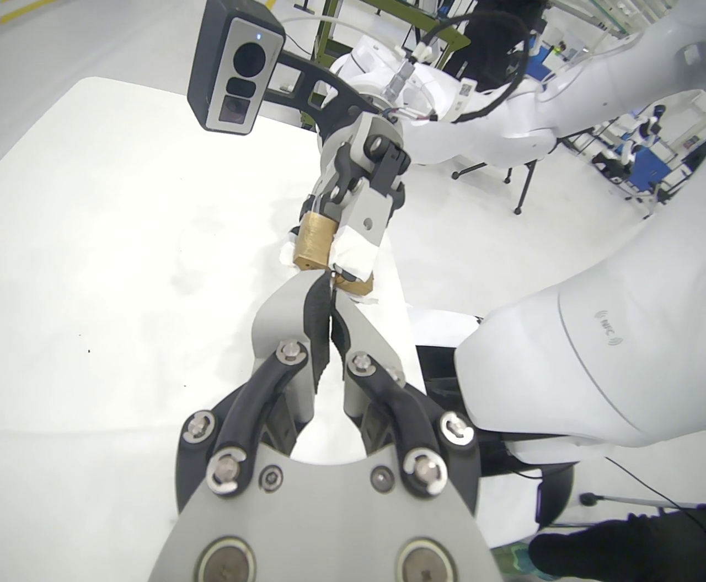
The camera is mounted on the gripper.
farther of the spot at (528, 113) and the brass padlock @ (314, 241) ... spot at (528, 113)
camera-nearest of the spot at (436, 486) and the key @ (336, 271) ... spot at (436, 486)
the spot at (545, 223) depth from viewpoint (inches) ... 96
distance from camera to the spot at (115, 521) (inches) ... 8
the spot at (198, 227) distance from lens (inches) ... 14
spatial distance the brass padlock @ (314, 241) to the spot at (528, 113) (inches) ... 18
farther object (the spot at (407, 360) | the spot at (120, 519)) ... spot at (407, 360)
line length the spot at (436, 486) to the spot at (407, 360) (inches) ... 13
